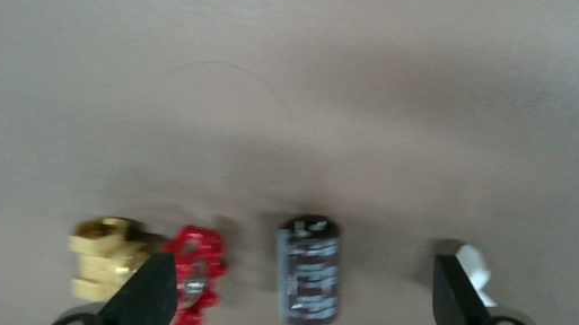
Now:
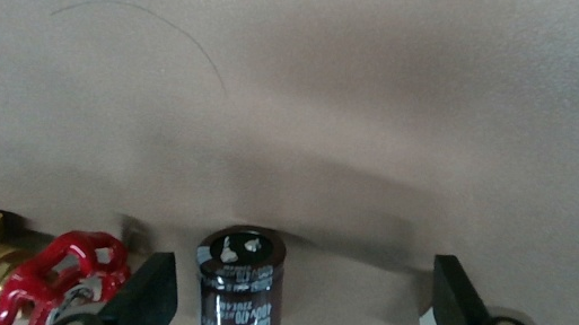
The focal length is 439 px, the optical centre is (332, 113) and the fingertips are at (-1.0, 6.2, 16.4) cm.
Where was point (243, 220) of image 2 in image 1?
[305, 211]
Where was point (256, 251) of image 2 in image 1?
[321, 229]
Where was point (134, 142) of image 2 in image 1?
[225, 160]
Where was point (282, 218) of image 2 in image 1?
[334, 206]
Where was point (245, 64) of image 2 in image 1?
[303, 97]
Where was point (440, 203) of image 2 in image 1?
[450, 188]
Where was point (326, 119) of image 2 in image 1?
[363, 131]
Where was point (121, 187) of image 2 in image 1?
[214, 194]
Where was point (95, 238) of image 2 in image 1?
[203, 229]
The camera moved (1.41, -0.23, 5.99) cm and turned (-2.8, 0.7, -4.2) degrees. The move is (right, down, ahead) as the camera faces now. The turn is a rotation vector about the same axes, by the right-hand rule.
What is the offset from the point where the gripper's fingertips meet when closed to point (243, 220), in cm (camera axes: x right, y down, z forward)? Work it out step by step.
Match in image 1: (305, 211)
Lens distortion: small
Corrected for the turn = (305, 211) rotated by (2.8, -0.7, 4.2) degrees = (294, 186)
Parallax in x = 294 − 243 = 51 px
Pixels from centre = 294 − 332 = -38 px
Depth = (focal length × move right − pixels from centre × move ahead) ÷ parallax = (439 × 1.41 − (-38) × 5.99) ÷ 51 = (618.99 − (-227.62)) ÷ 51 = 846.61 ÷ 51 = 16.6 cm
Right of the camera = (x − centre x) × depth ÷ focal length = (243 − 332) × 16.6 ÷ 439 = -3.4 cm
Down from the camera = (y − centre y) × depth ÷ focal length = (220 − 113) × 16.6 ÷ 439 = 4.0 cm
Offset = (right, down, depth) − fingertips = (-3.4, 4.0, 16.6) − (-1.0, 6.2, 16.4) = (-2.4, -2.2, 0.2) cm
Between the fingers? no
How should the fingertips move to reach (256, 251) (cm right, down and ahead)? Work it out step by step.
Match in image 1: (321, 229)
Lens distortion: small
Corrected for the turn = (321, 229) rotated by (2.8, -0.7, 4.2) degrees = (308, 205)
Parallax in x = 308 − 256 = 52 px
Pixels from centre = 308 − 332 = -24 px
Depth = (focal length × move right − pixels from centre × move ahead) ÷ parallax = (439 × 1.41 − (-24) × 5.99) ÷ 52 = (618.99 − (-143.76)) ÷ 52 = 762.75 ÷ 52 = 14.7 cm
Right of the camera = (x − centre x) × depth ÷ focal length = (256 − 332) × 14.7 ÷ 439 = -2.5 cm
Down from the camera = (y − centre y) × depth ÷ focal length = (251 − 113) × 14.7 ÷ 439 = 4.6 cm
Offset = (right, down, depth) − fingertips = (-2.5, 4.6, 14.7) − (-1.0, 6.2, 16.4) = (-1.5, -1.6, -1.7) cm
Between the fingers? maybe
